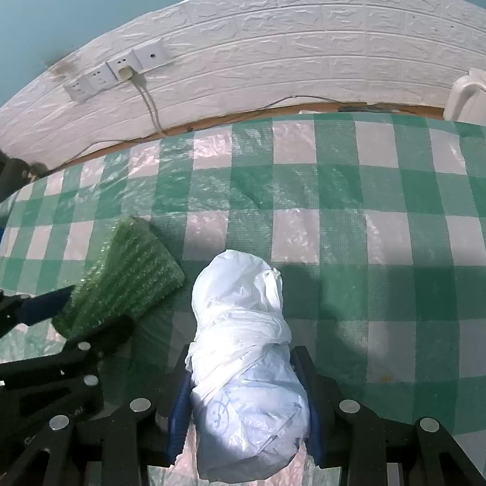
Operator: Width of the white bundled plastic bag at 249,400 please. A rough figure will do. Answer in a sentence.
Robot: To fit around the white bundled plastic bag at 249,400, the fingers should spread 3 cm.
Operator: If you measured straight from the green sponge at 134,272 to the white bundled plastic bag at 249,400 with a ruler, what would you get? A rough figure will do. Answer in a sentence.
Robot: The actual distance between the green sponge at 134,272 and the white bundled plastic bag at 249,400 is close to 12 cm.
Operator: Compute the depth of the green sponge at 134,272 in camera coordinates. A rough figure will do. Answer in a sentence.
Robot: The estimated depth of the green sponge at 134,272 from the camera is 16 cm.
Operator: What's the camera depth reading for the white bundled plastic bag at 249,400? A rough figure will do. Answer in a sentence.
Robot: The white bundled plastic bag at 249,400 lies at roughly 8 cm from the camera.
